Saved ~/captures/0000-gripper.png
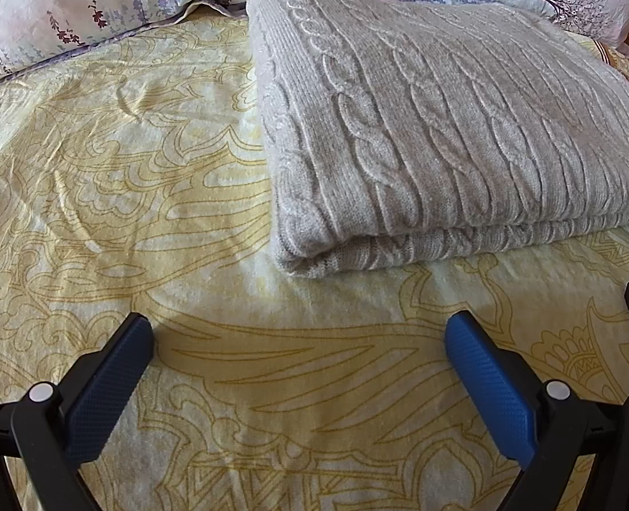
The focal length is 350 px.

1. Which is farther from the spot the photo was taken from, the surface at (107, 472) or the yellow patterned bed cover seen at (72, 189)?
The yellow patterned bed cover seen at (72, 189).
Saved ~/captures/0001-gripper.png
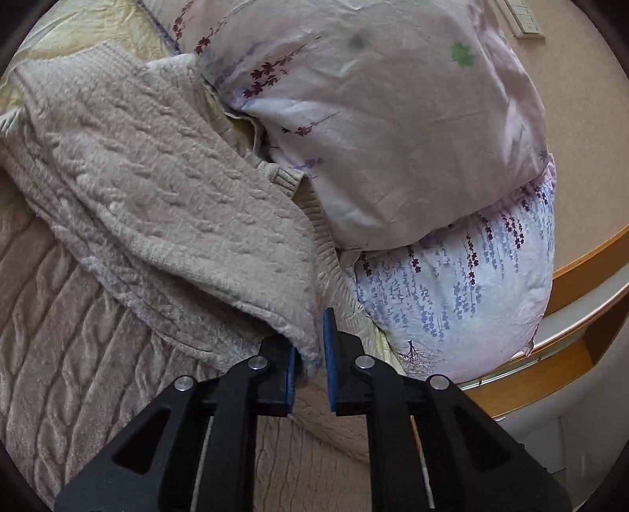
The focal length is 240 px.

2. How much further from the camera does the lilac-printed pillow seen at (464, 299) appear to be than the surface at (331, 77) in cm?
Approx. 16.0 cm.
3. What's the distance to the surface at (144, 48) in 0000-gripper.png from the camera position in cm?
Approx. 23.2 cm.
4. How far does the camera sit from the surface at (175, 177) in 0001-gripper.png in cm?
Approx. 9.4 cm.
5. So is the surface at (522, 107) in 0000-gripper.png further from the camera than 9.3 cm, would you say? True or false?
True.
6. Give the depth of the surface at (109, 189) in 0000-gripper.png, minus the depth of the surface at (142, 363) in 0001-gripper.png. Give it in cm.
7.8 cm.
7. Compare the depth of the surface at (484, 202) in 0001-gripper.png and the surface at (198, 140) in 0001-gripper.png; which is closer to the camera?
The surface at (198, 140) in 0001-gripper.png.
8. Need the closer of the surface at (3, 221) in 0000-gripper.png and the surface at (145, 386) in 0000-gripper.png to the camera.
The surface at (145, 386) in 0000-gripper.png.
